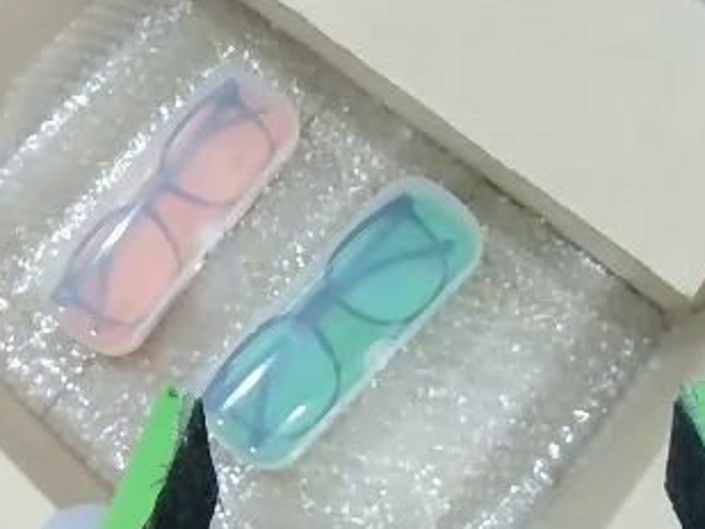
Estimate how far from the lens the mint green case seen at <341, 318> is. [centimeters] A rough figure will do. 38 cm
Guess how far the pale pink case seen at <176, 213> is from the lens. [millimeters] 432 mm
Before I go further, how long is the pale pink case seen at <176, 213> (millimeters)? 173 mm
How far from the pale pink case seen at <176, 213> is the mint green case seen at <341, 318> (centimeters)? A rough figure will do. 12 cm
